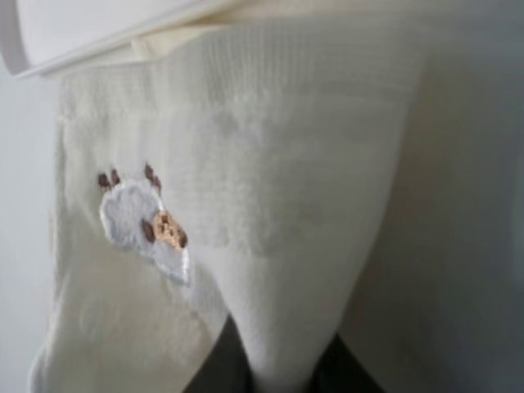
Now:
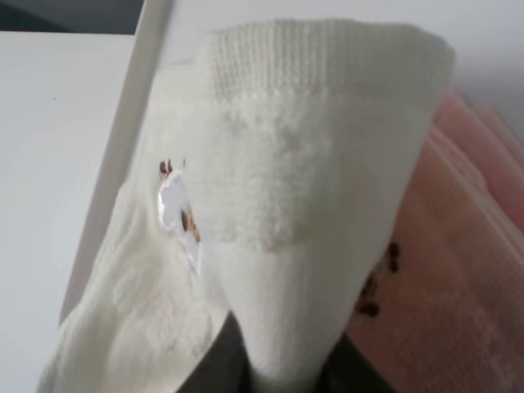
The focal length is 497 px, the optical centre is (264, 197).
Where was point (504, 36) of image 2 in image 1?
out of view
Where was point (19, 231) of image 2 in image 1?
out of view
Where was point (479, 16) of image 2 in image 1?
out of view
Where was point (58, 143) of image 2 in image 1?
out of view
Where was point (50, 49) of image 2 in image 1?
out of view
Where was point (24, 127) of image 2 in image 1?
out of view
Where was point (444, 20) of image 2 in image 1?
out of view
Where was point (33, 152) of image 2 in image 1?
out of view
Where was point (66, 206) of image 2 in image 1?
out of view
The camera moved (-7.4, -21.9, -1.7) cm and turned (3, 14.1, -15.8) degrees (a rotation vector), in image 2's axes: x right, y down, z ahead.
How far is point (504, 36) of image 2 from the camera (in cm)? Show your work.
In image 1: out of view, so can't triangulate
Depth ≈ 16.2 cm
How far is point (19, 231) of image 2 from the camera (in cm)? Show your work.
In image 1: out of view, so can't triangulate
Depth ≈ 35.5 cm
